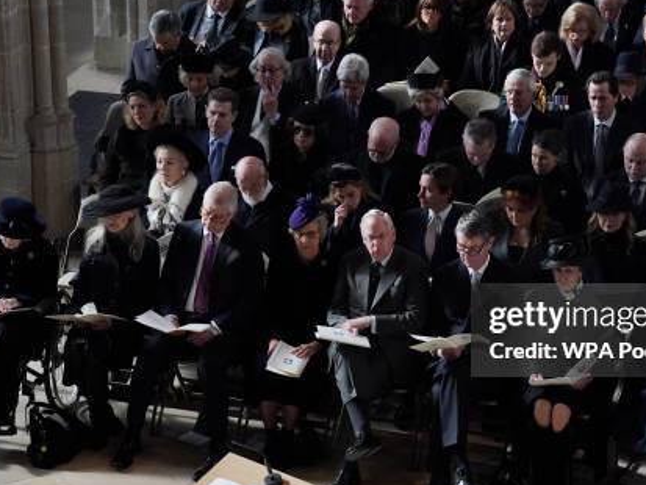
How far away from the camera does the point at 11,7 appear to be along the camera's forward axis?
1130cm

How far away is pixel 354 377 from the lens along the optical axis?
28.7 ft

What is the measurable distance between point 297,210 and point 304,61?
109 inches

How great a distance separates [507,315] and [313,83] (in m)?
3.32

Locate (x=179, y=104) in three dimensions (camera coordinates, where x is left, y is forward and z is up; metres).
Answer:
(0.91, 11.02, 0.88)

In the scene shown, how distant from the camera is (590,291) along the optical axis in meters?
8.74

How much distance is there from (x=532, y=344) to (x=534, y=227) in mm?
807

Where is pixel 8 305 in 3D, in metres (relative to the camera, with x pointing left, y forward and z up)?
(1.64, 9.11, -0.33)

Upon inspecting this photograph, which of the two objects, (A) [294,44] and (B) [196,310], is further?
(A) [294,44]

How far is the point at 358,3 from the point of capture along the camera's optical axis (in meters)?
12.0

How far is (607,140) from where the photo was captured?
10.4m

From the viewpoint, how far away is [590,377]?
8490 millimetres

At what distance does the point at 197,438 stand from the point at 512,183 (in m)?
2.14

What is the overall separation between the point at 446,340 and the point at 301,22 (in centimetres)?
467

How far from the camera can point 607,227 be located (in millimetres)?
9139

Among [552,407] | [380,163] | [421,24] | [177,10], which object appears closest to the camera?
[552,407]

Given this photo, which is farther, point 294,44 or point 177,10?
point 177,10

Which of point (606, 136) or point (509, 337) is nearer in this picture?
point (509, 337)

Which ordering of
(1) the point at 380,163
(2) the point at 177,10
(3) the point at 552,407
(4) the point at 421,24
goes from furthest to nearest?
(2) the point at 177,10 > (4) the point at 421,24 > (1) the point at 380,163 > (3) the point at 552,407

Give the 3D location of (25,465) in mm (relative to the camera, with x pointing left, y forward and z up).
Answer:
(1533, 9042, -1150)

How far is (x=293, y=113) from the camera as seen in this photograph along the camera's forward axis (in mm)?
10529

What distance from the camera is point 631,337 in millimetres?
8613

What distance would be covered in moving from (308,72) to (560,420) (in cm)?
388
